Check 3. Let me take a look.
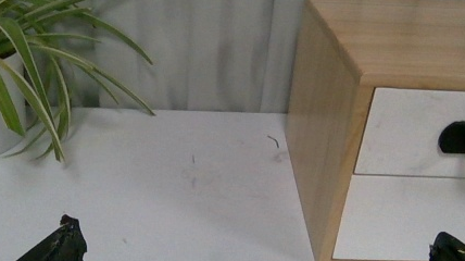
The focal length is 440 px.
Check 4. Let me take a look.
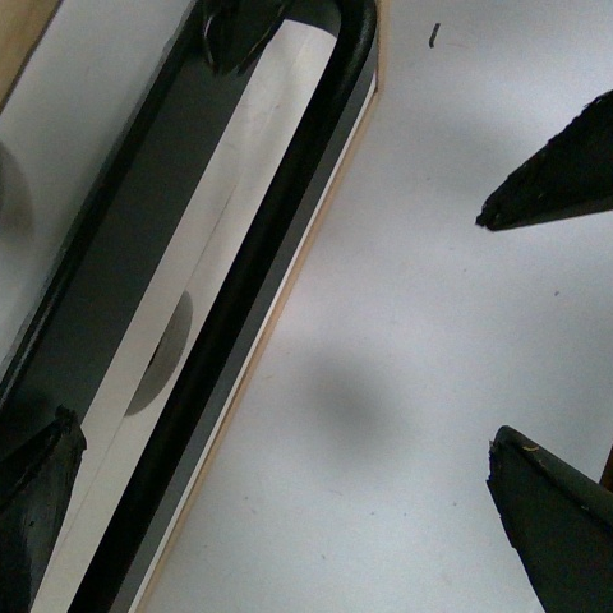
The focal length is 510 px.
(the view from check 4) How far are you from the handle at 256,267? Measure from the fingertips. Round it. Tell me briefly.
3 centimetres in a straight line.
